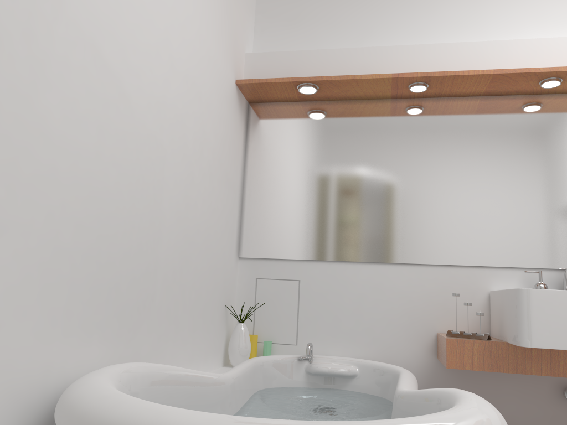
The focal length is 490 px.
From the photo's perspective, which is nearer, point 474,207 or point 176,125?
point 176,125

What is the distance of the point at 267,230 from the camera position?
2659mm

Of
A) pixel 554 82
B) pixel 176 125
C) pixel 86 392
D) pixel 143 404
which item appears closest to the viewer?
pixel 143 404

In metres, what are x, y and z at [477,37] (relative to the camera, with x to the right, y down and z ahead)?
(1.04, -0.94, 2.63)

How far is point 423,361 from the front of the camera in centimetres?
240

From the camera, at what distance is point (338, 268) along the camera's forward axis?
2.56m

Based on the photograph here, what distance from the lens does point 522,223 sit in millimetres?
2410

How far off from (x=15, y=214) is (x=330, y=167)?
1820 mm

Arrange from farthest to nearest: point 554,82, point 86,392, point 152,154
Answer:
point 554,82, point 152,154, point 86,392

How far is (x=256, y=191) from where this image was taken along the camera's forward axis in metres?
2.71

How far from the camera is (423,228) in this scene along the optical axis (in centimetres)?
250

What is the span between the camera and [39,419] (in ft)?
3.72

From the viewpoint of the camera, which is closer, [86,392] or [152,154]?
[86,392]

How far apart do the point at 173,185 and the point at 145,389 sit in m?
0.77

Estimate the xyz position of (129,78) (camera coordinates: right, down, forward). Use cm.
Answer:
(-47, -41, 151)

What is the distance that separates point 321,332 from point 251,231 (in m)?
0.65

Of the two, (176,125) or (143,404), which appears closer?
(143,404)

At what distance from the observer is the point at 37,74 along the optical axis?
111 centimetres

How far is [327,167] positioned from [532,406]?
151cm

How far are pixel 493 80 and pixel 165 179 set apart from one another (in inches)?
64.8

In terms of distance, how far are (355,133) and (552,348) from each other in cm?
139

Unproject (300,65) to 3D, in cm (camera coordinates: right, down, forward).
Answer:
(9, -79, 265)

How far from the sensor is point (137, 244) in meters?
1.57
